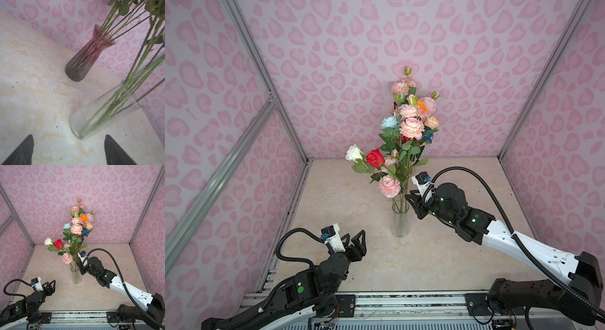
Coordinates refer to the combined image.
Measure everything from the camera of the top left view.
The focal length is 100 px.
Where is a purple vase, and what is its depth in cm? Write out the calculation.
Position in the image: (90, 56)
Endpoints: (67, 76), (104, 35)
Apparent size = sqrt((104 - 67)**2 + (76 - 35)**2) = 55 px
Real size ~ 20.9 cm
Depth = focal length * real size / apparent size = 100 * 20.9 / 55 = 38.0 cm
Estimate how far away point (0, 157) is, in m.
0.20
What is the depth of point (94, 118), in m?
0.26
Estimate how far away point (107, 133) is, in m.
0.39
